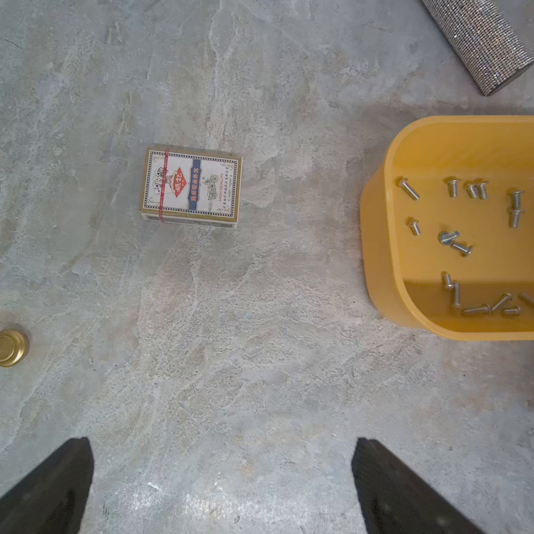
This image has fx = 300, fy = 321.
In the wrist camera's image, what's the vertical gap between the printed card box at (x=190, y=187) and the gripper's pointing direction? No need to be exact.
37 millimeters up
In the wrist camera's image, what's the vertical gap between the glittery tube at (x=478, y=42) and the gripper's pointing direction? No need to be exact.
149 millimeters up
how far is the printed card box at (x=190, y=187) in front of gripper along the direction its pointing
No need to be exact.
Around 208 millimeters
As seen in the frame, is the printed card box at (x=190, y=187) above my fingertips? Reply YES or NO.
YES
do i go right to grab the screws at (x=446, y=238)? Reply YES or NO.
YES
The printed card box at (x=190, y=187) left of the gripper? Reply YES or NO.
YES
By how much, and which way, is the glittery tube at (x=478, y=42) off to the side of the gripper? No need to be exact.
244 millimeters to the right
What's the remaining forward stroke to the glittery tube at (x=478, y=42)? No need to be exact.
Around 290 millimeters
